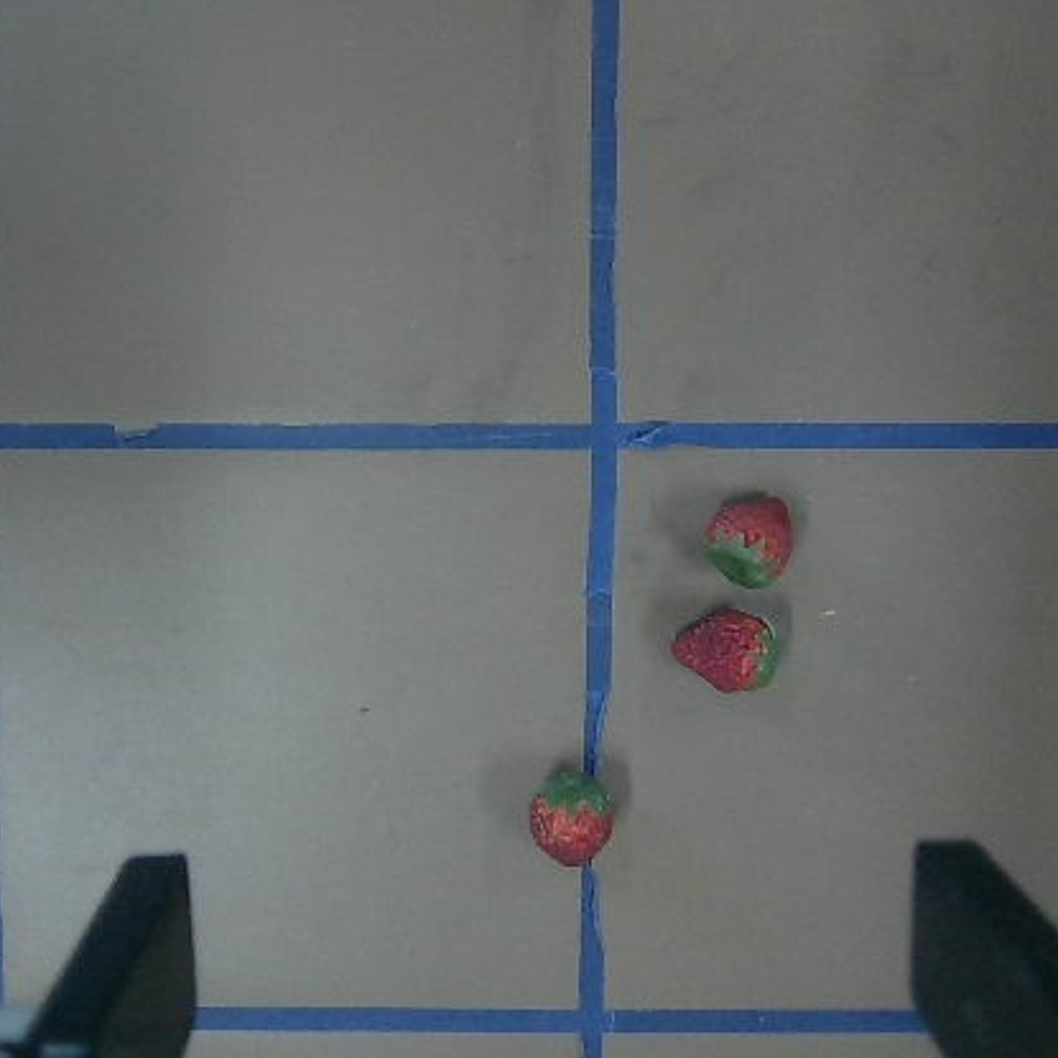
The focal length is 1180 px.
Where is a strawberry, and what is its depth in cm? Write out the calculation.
Position in the image: (572, 814)
Edge pixels: (541, 847), (601, 788)
Apparent span = √((601 - 541)² + (847 - 788)²) = 84 px
Actual span ≈ 3.1 cm
Distance from the camera = focal length × actual span / apparent span = 1180 × 3.1 / 84 = 43.5 cm
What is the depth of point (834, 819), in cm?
47.0
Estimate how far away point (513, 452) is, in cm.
45.9
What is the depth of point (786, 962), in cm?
47.5
